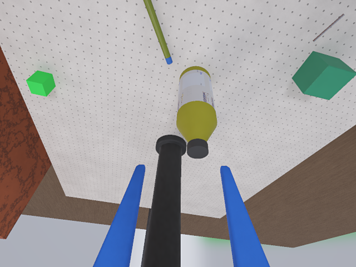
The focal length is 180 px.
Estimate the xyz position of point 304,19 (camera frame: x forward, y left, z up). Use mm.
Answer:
(286, -200, 181)

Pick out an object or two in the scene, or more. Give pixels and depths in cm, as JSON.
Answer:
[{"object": "block", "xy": [323, 76], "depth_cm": 29.6}, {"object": "bottle", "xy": [196, 110], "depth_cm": 26.3}, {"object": "marker", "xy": [158, 30], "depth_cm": 29.7}]

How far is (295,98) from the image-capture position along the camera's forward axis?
39.5 centimetres

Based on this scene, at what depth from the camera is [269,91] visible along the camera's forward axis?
0.386 m

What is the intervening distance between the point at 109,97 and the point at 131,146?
0.180 metres

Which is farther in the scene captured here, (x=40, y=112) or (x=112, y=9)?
(x=40, y=112)

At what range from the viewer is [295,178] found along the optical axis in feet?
7.375

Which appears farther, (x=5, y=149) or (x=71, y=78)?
(x=5, y=149)

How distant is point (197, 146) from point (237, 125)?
0.260m

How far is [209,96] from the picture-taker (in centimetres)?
29.6

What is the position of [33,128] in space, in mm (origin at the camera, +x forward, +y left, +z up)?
(723, 579, 19)

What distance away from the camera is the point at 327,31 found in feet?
0.975

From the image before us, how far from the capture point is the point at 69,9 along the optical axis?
0.949ft

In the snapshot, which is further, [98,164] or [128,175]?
[128,175]

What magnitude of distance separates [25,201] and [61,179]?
0.219 meters

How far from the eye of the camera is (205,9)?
0.926ft

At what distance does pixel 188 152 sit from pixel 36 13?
0.337 meters

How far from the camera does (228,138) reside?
0.501 meters
